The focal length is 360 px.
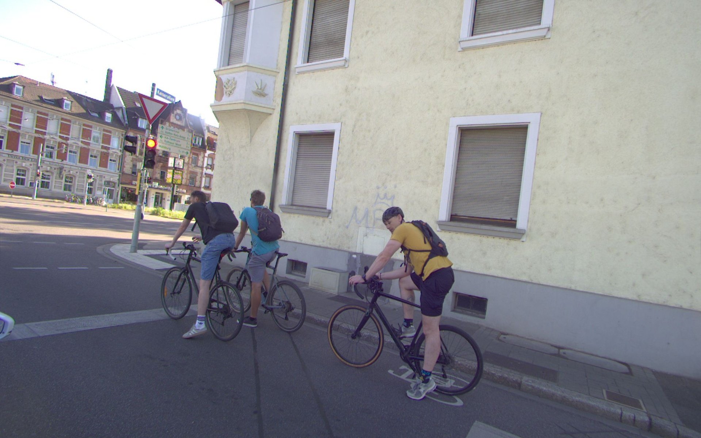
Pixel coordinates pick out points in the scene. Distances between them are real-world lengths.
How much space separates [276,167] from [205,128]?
66.3m

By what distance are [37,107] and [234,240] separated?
5753 cm

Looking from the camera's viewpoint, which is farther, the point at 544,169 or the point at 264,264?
the point at 544,169

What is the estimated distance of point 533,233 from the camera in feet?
19.7

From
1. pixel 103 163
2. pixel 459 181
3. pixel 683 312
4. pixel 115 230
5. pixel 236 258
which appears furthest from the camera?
pixel 103 163

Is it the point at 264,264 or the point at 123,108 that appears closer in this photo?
the point at 264,264

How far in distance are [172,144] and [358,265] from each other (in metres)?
6.99

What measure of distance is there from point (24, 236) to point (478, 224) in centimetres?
1257

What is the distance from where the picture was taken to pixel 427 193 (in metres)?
7.01

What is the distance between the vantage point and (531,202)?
238 inches

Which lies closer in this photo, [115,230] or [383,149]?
[383,149]

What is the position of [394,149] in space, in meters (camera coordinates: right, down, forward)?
(0.87, -1.57, 7.41)

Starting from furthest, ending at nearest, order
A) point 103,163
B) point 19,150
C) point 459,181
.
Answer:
point 103,163
point 19,150
point 459,181

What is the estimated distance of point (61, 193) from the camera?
4836 centimetres

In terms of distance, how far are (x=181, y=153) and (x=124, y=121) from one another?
54.1m

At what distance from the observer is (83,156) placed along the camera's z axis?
50297 mm

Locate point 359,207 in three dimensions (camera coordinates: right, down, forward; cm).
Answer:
(15, -43, 778)

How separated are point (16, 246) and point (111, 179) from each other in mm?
52915

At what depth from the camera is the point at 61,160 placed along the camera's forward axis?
48168mm

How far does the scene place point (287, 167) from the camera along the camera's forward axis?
8.86 m

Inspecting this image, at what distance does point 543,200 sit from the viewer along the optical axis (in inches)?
235

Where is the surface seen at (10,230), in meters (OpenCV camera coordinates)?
(-10.90, 0.05, 11.49)

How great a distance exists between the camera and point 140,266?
27.9ft
